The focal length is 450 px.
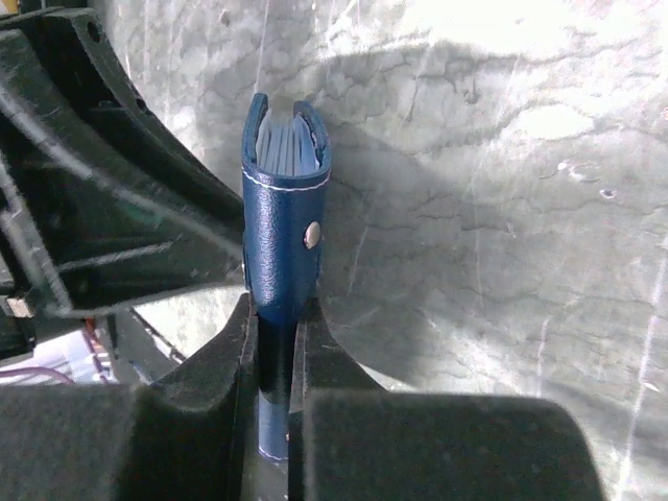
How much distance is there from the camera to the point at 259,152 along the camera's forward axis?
10.8cm

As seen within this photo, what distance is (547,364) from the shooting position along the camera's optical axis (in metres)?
0.129

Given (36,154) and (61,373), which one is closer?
(36,154)

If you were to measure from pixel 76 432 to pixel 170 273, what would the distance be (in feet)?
0.498

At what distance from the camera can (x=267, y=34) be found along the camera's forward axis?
0.173 meters

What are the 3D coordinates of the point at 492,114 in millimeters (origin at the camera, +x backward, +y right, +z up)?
(-120, 41, 35)

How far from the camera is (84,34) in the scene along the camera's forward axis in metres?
0.163

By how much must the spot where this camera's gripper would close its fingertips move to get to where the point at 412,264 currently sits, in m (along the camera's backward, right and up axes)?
(-0.004, 0.042, 0.013)

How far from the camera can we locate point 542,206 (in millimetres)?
118

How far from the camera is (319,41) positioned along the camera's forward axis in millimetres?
155

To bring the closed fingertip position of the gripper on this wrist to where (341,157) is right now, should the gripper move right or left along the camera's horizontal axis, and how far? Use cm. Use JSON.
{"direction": "right", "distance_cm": 1.9}

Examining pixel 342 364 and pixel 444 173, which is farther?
pixel 444 173

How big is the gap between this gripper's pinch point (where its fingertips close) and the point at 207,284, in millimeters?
46

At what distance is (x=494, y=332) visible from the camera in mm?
138

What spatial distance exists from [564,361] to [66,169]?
162mm

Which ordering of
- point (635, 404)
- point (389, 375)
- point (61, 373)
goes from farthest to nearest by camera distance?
1. point (61, 373)
2. point (389, 375)
3. point (635, 404)

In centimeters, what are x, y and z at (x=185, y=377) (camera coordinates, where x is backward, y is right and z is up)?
(-7.9, -2.7, -2.3)

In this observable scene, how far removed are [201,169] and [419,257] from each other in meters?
0.101

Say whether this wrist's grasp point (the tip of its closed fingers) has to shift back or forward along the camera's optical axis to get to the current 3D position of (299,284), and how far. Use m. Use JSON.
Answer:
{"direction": "back", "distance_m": 0.035}

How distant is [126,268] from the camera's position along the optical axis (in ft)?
0.558

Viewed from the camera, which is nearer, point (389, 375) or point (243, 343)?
point (243, 343)

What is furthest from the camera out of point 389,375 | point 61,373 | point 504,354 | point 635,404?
point 61,373

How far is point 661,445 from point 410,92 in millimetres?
111

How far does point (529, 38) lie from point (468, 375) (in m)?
0.099

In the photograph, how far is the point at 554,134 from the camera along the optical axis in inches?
4.37

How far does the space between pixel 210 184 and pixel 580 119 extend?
13.9cm

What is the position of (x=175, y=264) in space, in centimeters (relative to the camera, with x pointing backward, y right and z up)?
(-17.2, -6.2, -0.5)
